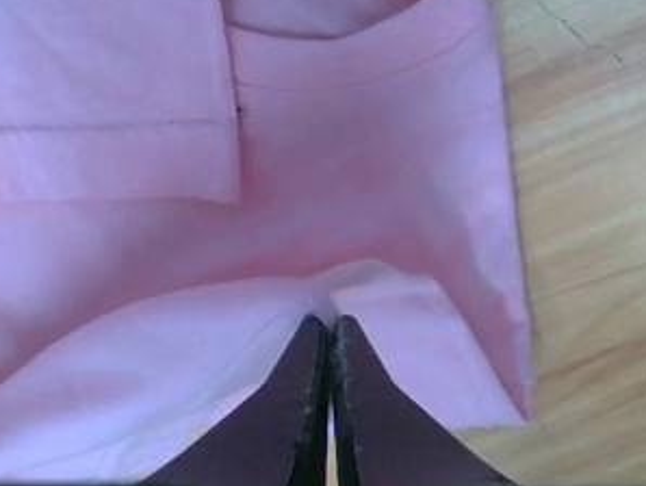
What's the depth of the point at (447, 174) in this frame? ~23.7 cm
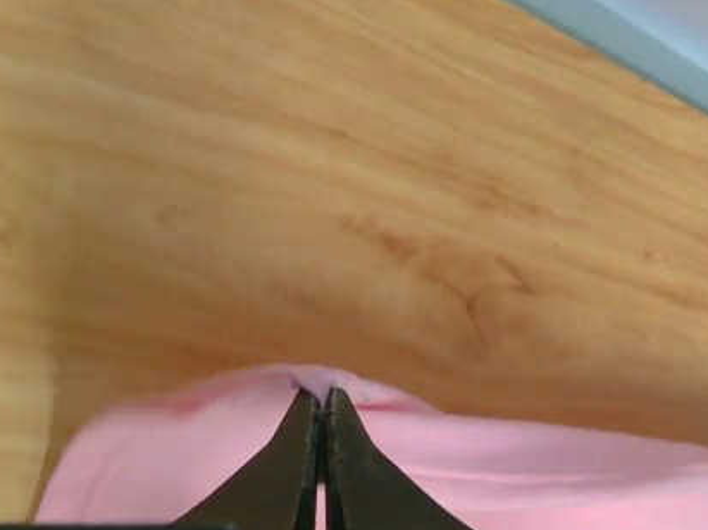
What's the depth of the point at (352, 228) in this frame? ~31.3 cm
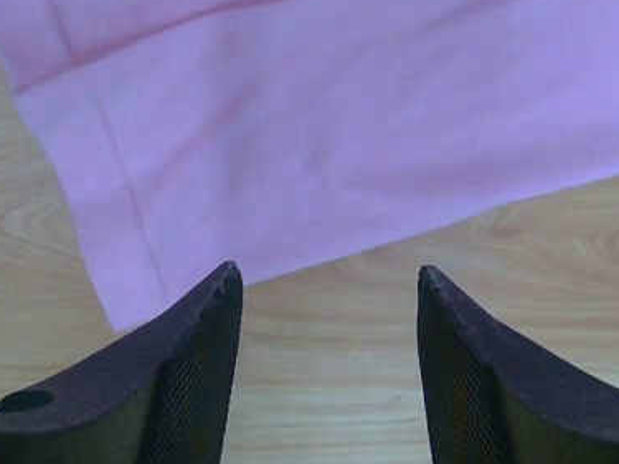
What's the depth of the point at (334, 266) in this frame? ~26.2 cm
